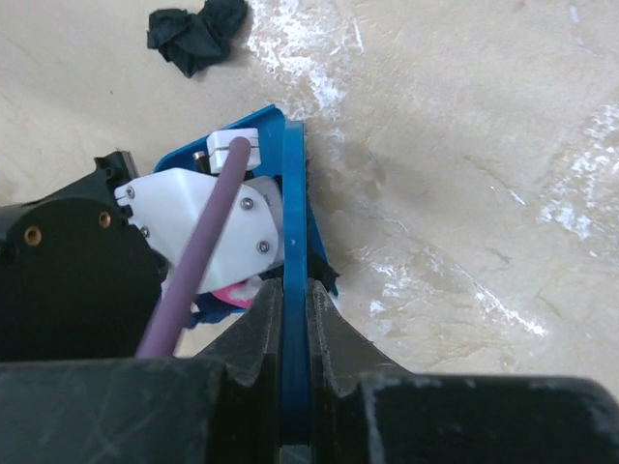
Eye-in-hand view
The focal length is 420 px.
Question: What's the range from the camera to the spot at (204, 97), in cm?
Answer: Roughly 29.0 centimetres.

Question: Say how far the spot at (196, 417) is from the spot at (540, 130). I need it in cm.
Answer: roughly 25.7 centimetres

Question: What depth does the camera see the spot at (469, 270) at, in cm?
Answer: Roughly 26.6 centimetres from the viewpoint.

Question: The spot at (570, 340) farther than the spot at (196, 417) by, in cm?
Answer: 22.3 centimetres farther.

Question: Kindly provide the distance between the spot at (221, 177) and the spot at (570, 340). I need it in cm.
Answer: Roughly 23.5 centimetres in a straight line.

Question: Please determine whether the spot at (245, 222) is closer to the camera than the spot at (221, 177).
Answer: no

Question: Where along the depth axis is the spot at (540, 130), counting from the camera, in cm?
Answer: It's roughly 23.9 centimetres from the lens.

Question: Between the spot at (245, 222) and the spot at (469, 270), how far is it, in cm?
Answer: 15.7 centimetres

